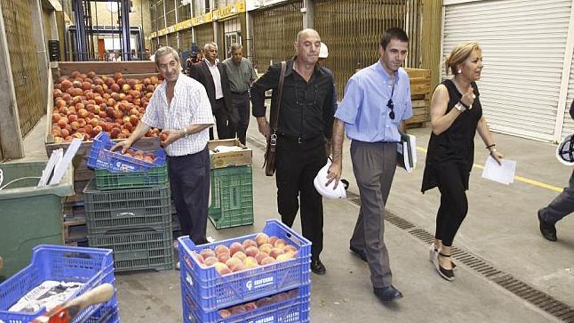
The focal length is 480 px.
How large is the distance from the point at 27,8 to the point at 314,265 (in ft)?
20.2

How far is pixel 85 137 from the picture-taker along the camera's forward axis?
4.19m

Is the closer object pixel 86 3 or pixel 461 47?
pixel 461 47

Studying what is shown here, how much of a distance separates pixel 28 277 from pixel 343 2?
11238 mm

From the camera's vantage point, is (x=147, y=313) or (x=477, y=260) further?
(x=477, y=260)

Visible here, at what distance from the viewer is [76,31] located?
26.5ft

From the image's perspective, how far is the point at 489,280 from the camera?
346 centimetres

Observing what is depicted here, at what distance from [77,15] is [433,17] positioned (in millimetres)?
6581

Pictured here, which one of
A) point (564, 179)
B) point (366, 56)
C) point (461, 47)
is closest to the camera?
point (461, 47)

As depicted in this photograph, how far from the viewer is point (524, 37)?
814 centimetres

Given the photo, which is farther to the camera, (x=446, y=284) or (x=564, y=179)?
(x=564, y=179)

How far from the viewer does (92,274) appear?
2.17m

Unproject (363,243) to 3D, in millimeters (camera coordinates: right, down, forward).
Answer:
(609, 653, 3838)

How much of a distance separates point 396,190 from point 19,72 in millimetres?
4484

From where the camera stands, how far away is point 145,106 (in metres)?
5.11

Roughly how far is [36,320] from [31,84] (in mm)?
5463

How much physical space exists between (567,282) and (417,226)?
1.36 meters

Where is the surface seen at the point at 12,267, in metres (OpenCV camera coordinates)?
(-1.58, 0.61, 2.78)

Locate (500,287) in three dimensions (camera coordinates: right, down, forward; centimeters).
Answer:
(148, 87, 336)

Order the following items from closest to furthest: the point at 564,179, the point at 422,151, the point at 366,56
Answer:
the point at 564,179 → the point at 422,151 → the point at 366,56

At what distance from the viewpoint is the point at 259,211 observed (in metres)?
4.98

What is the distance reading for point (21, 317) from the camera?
1.66m

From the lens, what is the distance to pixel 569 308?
3.09 m
